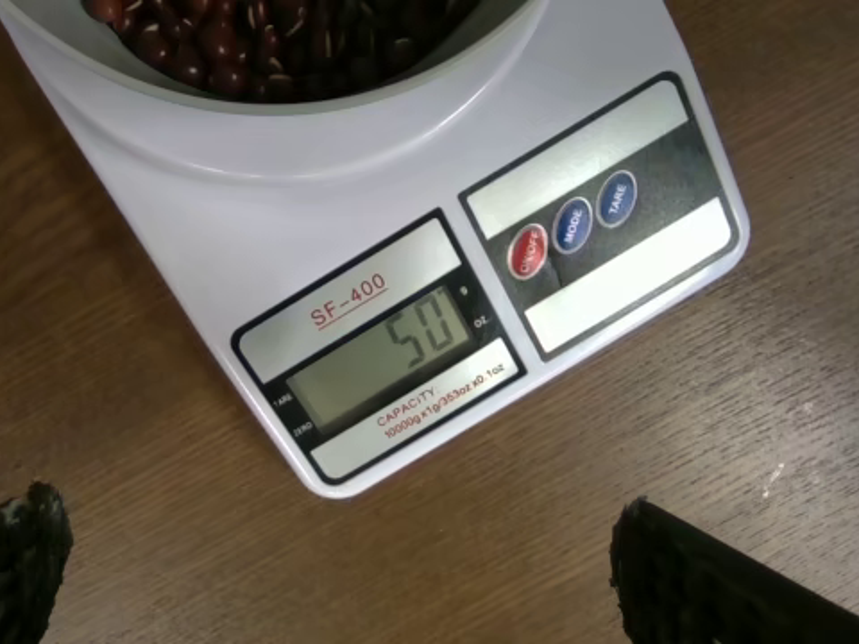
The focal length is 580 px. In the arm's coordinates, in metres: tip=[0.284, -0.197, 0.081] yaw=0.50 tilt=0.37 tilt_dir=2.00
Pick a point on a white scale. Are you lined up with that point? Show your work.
White scale: pixel (416, 238)
Where the gripper would land: (340, 418)
Offset right in the image ≈ 0.020 m
Offset up in the image ≈ 0.051 m
Image right, in the arm's axes = (cos(yaw), sin(yaw)) = (cos(0.50), sin(0.50)) = (0.878, 0.479)
Image up, in the arm's axes = (-sin(yaw), cos(yaw)) = (-0.479, 0.878)
Move = offset right × image right + offset up × image up = 0.020 × (0.878, 0.479) + 0.051 × (-0.479, 0.878) = (-0.007, 0.054) m
Target = tip + move = (0.284, -0.197) + (-0.007, 0.054) = (0.277, -0.143) m
Distance to move = √((-0.007)² + 0.054²) = 0.054 m
Lined up (within 0.02 m)? 0.054 ≥ 0.02, so no
